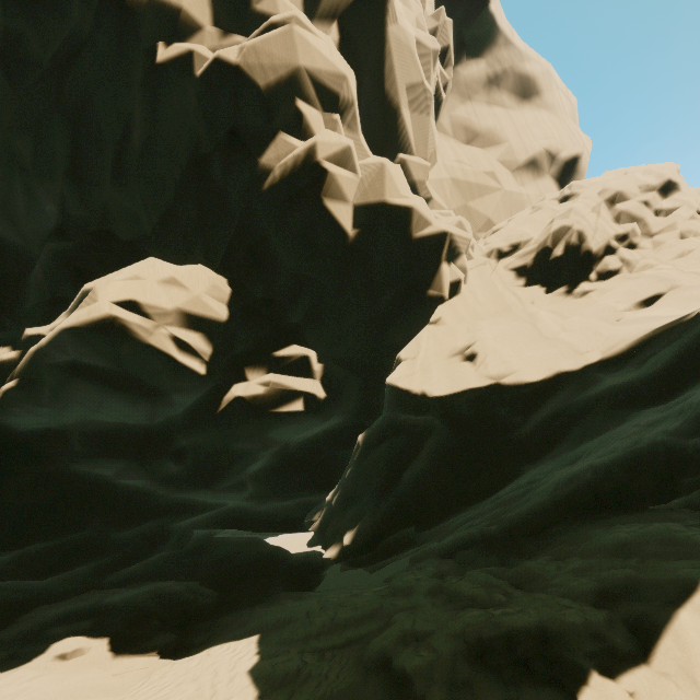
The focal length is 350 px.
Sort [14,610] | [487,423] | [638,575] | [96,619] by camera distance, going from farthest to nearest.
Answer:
[14,610] > [96,619] > [638,575] > [487,423]

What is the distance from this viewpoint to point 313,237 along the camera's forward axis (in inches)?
443

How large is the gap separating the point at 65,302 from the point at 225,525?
1094 centimetres

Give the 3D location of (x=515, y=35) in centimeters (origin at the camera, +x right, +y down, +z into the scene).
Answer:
(1071, -2033, 2262)

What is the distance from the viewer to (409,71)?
1472 centimetres

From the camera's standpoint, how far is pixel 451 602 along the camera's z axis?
1053 centimetres

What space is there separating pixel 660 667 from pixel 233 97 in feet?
55.8

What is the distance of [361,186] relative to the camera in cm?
1138

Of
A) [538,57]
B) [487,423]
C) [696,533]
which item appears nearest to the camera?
[487,423]

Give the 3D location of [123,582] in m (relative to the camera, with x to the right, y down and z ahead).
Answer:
(-9.23, 9.45, 14.23)

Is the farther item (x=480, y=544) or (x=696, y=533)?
(x=480, y=544)

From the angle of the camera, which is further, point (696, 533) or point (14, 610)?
point (14, 610)

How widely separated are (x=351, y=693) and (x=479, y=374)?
7.50 meters

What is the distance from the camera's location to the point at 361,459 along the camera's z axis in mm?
9523

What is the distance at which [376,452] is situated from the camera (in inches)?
349

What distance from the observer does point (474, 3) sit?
818 inches

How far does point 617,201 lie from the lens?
37.9 ft

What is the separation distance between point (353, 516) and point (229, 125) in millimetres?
12169

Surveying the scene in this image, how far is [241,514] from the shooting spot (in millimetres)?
15906

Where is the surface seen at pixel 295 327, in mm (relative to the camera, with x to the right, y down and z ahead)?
(-1866, -773, 12062)

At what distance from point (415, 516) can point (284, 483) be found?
7632mm

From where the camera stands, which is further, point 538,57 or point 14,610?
point 538,57

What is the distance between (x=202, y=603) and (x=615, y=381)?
14875mm
